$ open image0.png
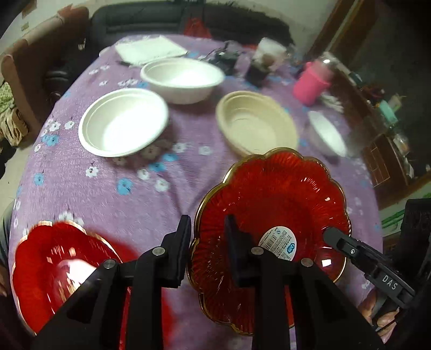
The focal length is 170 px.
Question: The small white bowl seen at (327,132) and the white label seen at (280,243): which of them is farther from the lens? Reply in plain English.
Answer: Depth comparison of the small white bowl seen at (327,132) and the white label seen at (280,243): the farther is the small white bowl.

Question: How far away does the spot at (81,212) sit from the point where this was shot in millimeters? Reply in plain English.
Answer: The spot at (81,212) lies at roughly 167 millimeters from the camera.

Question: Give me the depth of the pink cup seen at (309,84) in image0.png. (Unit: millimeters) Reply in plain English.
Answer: The pink cup seen at (309,84) in image0.png lies at roughly 338 millimeters from the camera.

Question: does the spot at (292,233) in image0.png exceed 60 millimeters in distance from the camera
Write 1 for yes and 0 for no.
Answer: 1

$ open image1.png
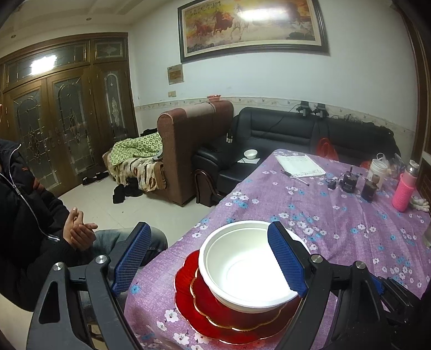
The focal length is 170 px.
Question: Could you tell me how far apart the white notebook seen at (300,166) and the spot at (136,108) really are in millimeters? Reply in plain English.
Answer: A straight line from the white notebook seen at (300,166) to the spot at (136,108) would be 3241 millimeters long.

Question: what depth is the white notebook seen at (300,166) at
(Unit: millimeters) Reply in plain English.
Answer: The z-distance from the camera to the white notebook seen at (300,166) is 658 millimeters.

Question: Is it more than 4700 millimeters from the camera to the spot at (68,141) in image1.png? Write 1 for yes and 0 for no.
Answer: 0

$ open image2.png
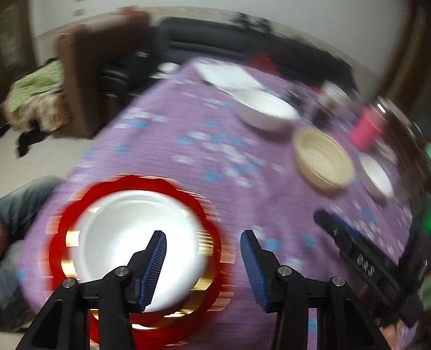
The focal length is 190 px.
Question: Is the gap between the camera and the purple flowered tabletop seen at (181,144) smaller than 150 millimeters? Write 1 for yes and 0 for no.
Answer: 0

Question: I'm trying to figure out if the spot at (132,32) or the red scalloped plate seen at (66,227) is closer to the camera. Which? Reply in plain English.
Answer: For the spot at (132,32) versus the red scalloped plate seen at (66,227), closer to the camera is the red scalloped plate seen at (66,227).

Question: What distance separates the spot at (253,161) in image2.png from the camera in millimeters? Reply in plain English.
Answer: Seen from the camera, the spot at (253,161) in image2.png lies at a depth of 333 millimeters.

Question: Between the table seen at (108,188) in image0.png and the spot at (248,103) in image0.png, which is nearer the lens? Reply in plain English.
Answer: Looking at the spot at (248,103) in image0.png and the table seen at (108,188) in image0.png, the camera sits closer to the table seen at (108,188) in image0.png.

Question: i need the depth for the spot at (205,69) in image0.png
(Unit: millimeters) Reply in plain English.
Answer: The depth of the spot at (205,69) in image0.png is 286 millimeters.

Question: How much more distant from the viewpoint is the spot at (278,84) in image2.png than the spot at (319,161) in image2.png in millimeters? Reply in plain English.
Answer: The front-to-back separation from the spot at (319,161) in image2.png back to the spot at (278,84) in image2.png is 232 millimeters.

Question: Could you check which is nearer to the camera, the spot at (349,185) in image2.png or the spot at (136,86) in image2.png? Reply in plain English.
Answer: Out of the spot at (349,185) in image2.png and the spot at (136,86) in image2.png, closest to the camera is the spot at (349,185) in image2.png.

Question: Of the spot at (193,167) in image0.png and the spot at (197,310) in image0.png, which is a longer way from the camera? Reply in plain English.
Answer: Of the spot at (193,167) in image0.png and the spot at (197,310) in image0.png, the more distant from the viewpoint is the spot at (193,167) in image0.png.

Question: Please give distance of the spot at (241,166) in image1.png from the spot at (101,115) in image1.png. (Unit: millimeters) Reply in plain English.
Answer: The direct distance between the spot at (241,166) in image1.png and the spot at (101,115) in image1.png works out to 2538 millimeters.

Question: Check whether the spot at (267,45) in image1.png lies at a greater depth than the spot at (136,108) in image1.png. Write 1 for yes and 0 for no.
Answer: 0

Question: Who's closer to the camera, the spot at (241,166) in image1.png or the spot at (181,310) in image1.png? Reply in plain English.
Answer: For the spot at (241,166) in image1.png versus the spot at (181,310) in image1.png, closer to the camera is the spot at (181,310) in image1.png.

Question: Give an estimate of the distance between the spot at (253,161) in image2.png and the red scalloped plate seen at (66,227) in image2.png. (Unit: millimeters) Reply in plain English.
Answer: distance from the spot at (253,161) in image2.png to the red scalloped plate seen at (66,227) in image2.png is roughly 304 millimeters

